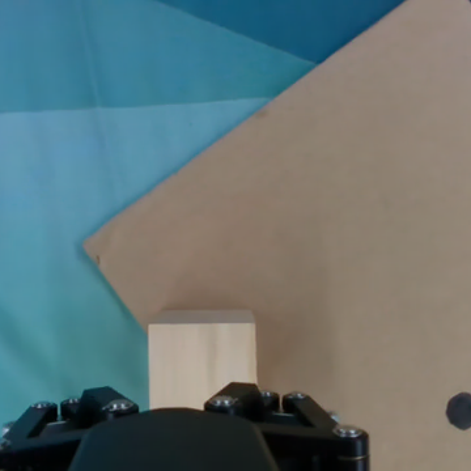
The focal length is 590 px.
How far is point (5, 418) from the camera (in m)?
0.40
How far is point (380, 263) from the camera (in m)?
0.38
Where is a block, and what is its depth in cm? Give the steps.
Position in the image: (203, 342)
Edges: (150, 360), (256, 358)
Size in the image = √((256 − 150)² + (360 − 358)²) = 106 px
Physical size ≈ 5.8 cm
Distance = focal length × physical size / size in the image = 590 × 5.8 / 106 = 32.3 cm
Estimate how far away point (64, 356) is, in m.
0.40
